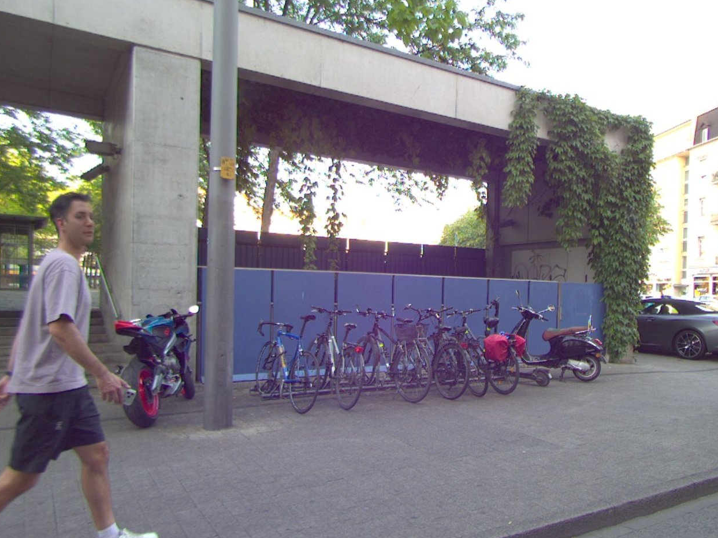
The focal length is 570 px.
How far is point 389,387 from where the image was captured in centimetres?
727

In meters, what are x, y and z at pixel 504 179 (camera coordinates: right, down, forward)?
(2.65, -1.55, 10.21)

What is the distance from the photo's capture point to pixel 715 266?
180 ft

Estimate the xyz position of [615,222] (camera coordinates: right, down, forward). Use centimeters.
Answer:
(536, -93, 1155)

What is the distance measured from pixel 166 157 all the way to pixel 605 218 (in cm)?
847

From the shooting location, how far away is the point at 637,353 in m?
12.8

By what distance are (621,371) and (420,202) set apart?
39.6 feet

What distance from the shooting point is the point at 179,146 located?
24.5ft

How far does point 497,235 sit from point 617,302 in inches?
158

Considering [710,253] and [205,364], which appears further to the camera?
[710,253]

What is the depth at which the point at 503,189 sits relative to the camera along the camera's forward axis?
10.4 meters

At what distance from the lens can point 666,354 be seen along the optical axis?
12845 millimetres

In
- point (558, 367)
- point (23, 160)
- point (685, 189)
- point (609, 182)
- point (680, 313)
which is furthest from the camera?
point (685, 189)

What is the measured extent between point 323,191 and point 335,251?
7.51ft

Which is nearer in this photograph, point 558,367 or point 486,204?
point 558,367

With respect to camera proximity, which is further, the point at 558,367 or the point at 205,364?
the point at 558,367

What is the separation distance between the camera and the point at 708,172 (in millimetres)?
55462

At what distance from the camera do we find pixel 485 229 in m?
15.0

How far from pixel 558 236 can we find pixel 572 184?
1.03 m

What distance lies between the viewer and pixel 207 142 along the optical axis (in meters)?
5.75

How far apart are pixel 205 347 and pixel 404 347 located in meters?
2.55

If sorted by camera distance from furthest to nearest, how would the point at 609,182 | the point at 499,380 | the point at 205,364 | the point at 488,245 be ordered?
the point at 488,245 → the point at 609,182 → the point at 499,380 → the point at 205,364

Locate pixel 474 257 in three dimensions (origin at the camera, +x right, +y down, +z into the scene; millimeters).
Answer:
(3065, -278, 14849)
